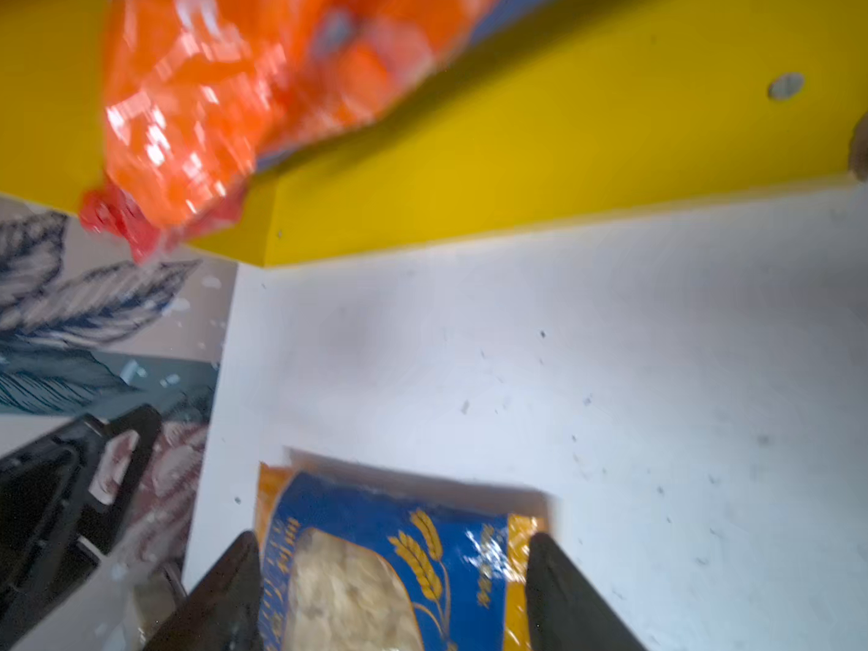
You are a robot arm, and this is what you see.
In the image from the wrist camera, what shift lines the gripper up on the orange bag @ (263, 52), in centimeters?
Answer:
left by 4.5 cm, up by 10.0 cm
How much reach is still needed along the approach axis to get level with the orange bag, in centimeters?
Answer:
9.7 cm
